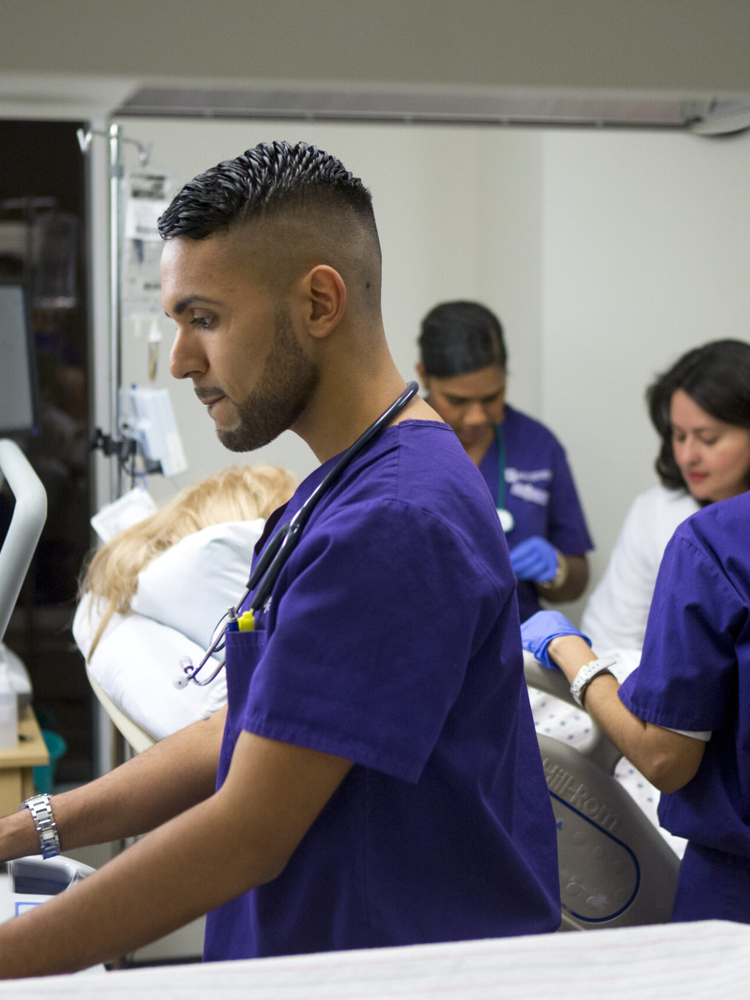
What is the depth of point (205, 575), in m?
1.995
